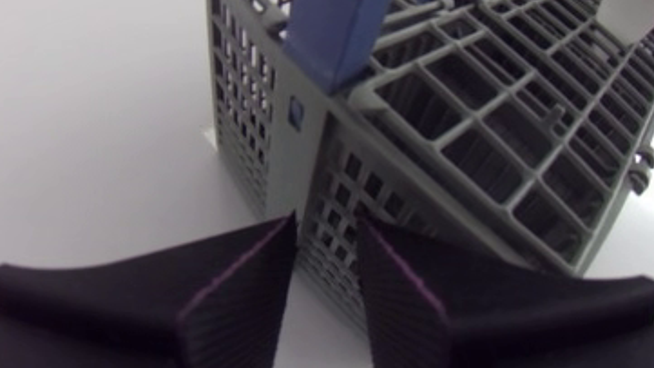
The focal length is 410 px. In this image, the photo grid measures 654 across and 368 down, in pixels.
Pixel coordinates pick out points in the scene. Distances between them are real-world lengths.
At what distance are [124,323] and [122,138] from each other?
0.197 metres

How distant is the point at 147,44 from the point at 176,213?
132mm

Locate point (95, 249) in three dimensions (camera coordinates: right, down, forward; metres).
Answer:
(-0.110, 0.035, 0.174)

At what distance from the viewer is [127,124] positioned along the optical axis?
0.214 metres

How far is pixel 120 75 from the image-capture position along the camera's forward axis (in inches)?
9.12

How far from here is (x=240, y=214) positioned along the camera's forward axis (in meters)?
0.199

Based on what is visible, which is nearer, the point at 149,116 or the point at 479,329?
the point at 479,329

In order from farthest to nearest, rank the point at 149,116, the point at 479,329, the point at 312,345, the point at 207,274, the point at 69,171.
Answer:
the point at 149,116 > the point at 69,171 > the point at 312,345 > the point at 207,274 > the point at 479,329

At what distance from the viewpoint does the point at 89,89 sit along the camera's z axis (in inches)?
8.73

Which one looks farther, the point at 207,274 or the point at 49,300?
the point at 207,274

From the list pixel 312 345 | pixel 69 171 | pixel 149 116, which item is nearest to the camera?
pixel 312 345

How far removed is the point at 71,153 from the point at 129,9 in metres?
0.135

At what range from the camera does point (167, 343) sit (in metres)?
0.040

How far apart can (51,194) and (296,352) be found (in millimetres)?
146

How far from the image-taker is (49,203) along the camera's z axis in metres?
0.180

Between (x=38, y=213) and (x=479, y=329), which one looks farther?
(x=38, y=213)

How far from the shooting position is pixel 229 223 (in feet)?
0.641

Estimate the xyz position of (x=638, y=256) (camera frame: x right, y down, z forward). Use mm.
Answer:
(211, 60, 221)

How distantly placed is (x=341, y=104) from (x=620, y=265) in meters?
0.237

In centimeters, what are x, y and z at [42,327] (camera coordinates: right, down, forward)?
(-3.5, 2.0, 4.1)

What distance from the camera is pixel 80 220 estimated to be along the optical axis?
0.180m

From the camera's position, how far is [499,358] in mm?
40

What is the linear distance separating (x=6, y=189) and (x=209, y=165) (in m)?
0.120
